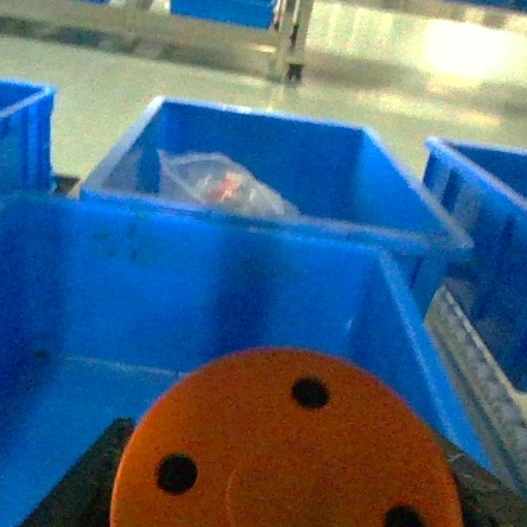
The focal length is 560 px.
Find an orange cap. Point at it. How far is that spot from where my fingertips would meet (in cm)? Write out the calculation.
Where the fingertips would meet: at (260, 438), depth ~ 10.1 cm
Orange cap: at (286, 501), depth ~ 6.7 cm
Forward = object depth - fingertip depth = 6.7 - 10.1 = -3.4 cm
Right of the fingertips ~ 0.0 cm
Down from the fingertips ~ 0.0 cm
Total distance = sqrt(forward**2 + right**2 + down**2) = sqrt((-3.4)**2 + 0.0**2 + 0.0**2) = 3.4 cm
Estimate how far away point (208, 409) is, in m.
0.073
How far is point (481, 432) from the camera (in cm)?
52.3
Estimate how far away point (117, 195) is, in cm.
48.0
